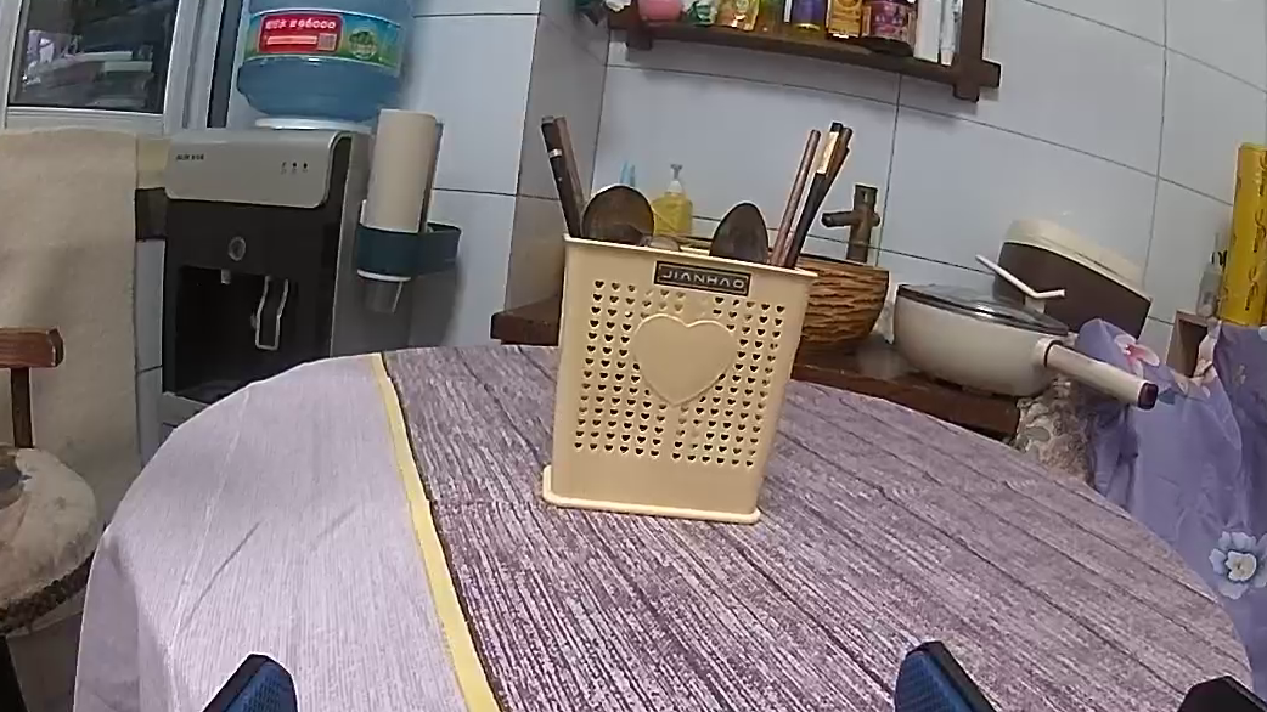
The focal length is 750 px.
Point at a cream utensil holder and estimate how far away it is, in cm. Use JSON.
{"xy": [675, 352], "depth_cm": 40.8}
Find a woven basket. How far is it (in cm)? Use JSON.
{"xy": [844, 303], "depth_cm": 103.8}
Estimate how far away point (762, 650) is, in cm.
31.1
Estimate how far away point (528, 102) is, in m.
1.072
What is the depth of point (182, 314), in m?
1.005
